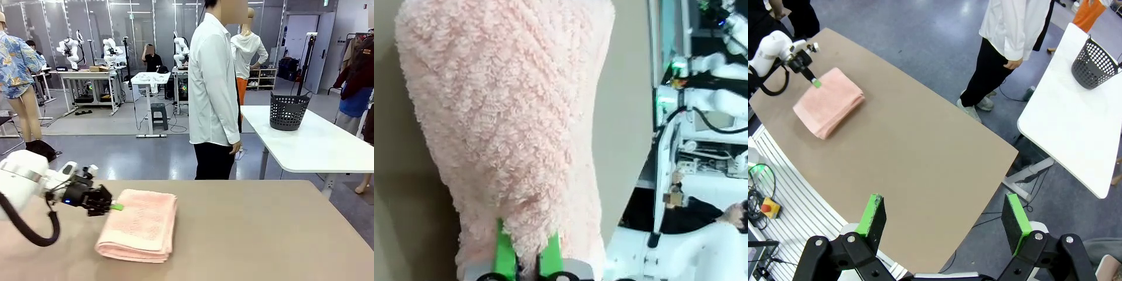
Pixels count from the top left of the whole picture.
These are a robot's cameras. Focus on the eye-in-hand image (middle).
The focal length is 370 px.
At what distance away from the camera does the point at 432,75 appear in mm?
126

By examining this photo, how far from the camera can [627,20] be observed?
0.625 m

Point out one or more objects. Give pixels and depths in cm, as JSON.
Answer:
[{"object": "towel", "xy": [501, 94], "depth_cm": 12.8}]

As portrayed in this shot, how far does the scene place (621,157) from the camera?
0.631 meters

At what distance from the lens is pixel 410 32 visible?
122 millimetres

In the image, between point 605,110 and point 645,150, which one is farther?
point 645,150

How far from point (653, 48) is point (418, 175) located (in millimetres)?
1607

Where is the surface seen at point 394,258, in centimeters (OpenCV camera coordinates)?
(-8.7, 6.3, 17.3)

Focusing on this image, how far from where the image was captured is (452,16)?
123 mm

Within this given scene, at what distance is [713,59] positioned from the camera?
244.0cm

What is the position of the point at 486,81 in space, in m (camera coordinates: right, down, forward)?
(-0.026, -0.021, 0.127)

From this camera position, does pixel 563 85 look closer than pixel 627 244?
Yes

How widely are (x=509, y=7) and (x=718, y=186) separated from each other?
4777 mm

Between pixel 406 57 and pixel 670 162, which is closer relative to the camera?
pixel 406 57

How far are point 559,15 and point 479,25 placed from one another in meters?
0.035

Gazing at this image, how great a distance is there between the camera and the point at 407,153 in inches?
7.03

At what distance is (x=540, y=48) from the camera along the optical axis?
0.434 feet

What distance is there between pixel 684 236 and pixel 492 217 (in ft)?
2.602
